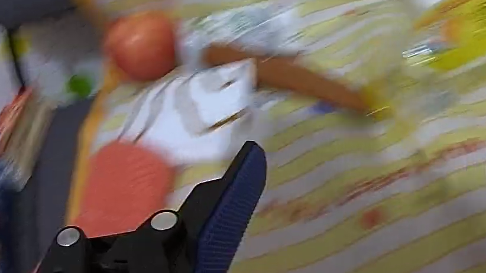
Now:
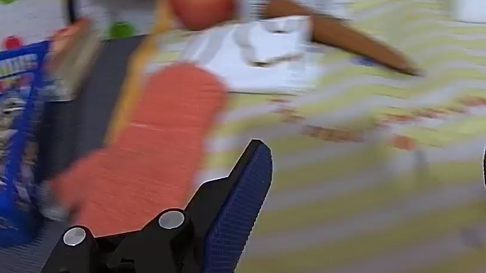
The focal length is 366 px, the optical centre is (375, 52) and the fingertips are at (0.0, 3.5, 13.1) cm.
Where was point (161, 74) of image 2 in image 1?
[103, 154]
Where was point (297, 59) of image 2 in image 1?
[242, 116]
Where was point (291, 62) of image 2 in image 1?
[235, 122]
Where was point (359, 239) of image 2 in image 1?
out of view
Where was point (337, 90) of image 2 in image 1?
[292, 149]
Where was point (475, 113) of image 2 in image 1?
[455, 160]
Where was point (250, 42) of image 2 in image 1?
[191, 101]
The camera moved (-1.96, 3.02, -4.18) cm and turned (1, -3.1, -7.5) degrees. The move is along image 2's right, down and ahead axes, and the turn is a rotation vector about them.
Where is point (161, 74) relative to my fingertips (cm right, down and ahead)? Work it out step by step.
Match in image 1: (103, 154)
Lens distortion: too large to triangulate
Depth ≈ 23.7 cm
Right of the camera ≈ -15.9 cm
Down from the camera ≈ 1.6 cm
Offset = (right, down, depth) − fingertips = (-15.9, 1.6, 23.7) − (0.0, 3.5, 13.1) = (-15.9, -1.9, 10.6) cm
Would closing now pinch that exact spot? no
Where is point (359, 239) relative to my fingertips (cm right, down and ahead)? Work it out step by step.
Match in image 1: out of view, so can't triangulate
Depth ≈ 16.8 cm
Right of the camera ≈ -0.8 cm
Down from the camera ≈ 9.4 cm
Offset = (right, down, depth) − fingertips = (-0.8, 9.4, 16.8) − (0.0, 3.5, 13.1) = (-0.8, 5.9, 3.7) cm
Would closing now pinch that exact spot? no
